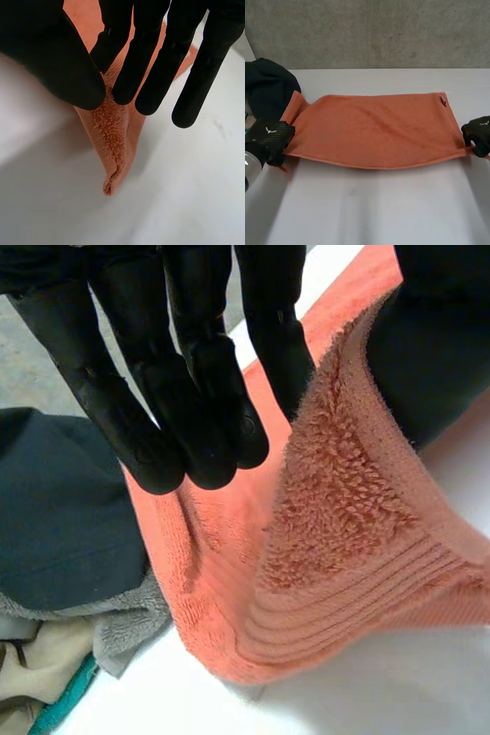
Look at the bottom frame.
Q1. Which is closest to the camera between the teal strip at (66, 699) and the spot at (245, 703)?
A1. The spot at (245, 703)

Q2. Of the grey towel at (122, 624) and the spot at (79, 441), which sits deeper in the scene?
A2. The spot at (79, 441)

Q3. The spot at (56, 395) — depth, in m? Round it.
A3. 0.64 meters

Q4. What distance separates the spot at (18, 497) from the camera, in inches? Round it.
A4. 11 inches

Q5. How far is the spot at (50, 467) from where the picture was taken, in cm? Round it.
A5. 29 centimeters

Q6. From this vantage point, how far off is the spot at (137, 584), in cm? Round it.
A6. 28 centimeters

